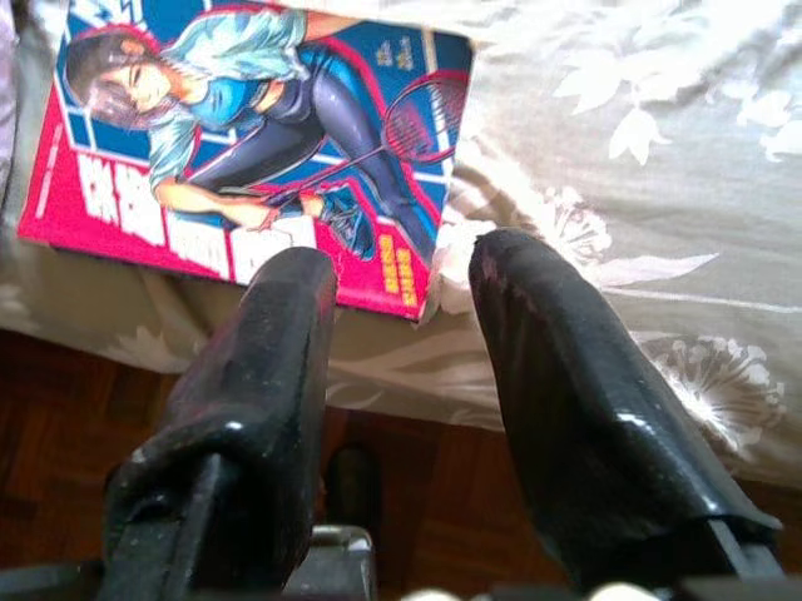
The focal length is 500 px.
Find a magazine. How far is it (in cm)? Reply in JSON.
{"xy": [221, 134], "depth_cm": 25.0}
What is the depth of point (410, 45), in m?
0.25
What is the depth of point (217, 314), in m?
0.27
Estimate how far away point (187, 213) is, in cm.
24.9
